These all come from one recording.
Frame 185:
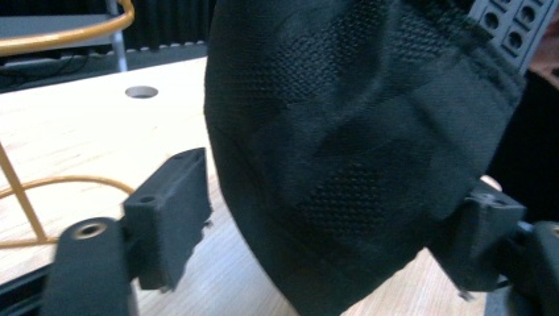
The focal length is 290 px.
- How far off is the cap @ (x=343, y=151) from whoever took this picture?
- 8.2 cm
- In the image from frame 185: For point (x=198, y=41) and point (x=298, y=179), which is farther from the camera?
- Point (x=198, y=41)
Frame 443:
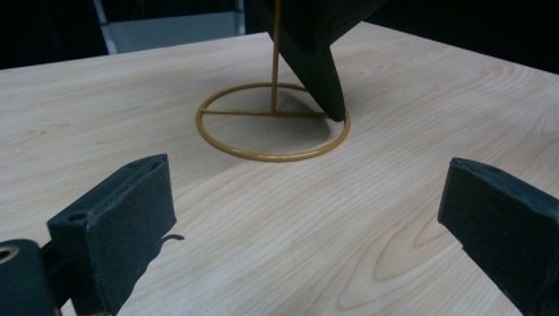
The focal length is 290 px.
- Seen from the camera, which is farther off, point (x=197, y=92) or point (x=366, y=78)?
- Point (x=366, y=78)
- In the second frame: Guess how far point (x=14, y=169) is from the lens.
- 22.5 cm
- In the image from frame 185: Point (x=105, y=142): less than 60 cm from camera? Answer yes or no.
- Yes
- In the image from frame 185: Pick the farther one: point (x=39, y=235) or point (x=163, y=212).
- Point (x=39, y=235)
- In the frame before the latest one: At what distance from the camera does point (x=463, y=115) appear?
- 8.3 cm
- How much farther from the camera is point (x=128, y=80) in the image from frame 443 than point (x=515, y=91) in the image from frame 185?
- 28.2 cm
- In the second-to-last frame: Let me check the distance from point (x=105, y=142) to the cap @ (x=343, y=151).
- 35.1 cm
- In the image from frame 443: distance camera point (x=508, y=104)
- 35.4 cm
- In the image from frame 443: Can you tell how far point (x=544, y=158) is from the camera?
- 26.2 cm
